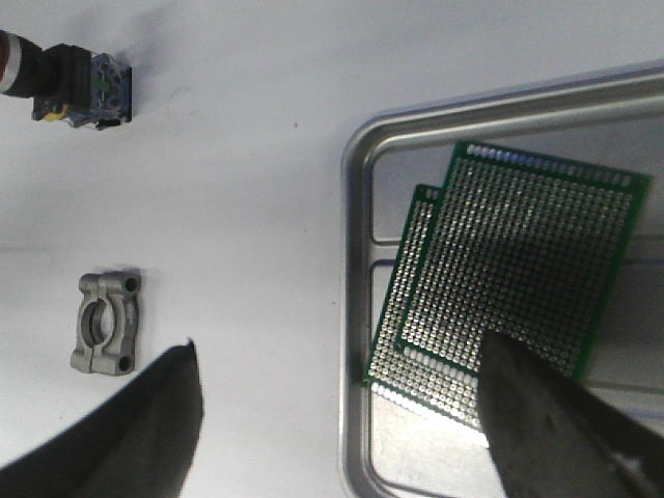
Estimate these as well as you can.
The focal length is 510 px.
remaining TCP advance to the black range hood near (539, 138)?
No black range hood in this image.

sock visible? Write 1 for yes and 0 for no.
0

